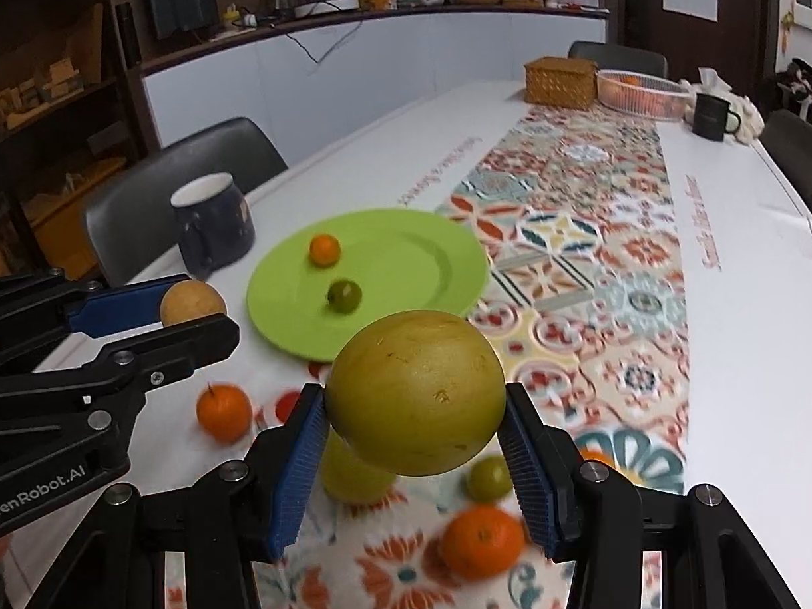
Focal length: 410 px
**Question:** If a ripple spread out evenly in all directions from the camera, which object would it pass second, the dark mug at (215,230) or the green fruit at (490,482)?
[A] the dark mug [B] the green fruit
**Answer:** [A]

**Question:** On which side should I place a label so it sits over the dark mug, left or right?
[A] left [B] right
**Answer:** [A]

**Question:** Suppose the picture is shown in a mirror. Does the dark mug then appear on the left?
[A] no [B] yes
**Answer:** [A]

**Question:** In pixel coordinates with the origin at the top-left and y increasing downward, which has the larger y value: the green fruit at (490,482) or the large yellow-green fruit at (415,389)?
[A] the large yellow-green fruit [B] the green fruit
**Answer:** [B]

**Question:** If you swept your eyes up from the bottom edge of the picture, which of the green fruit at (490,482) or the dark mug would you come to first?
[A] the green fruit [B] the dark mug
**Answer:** [A]

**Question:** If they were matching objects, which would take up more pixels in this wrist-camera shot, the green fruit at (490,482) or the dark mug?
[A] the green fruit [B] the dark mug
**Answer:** [A]

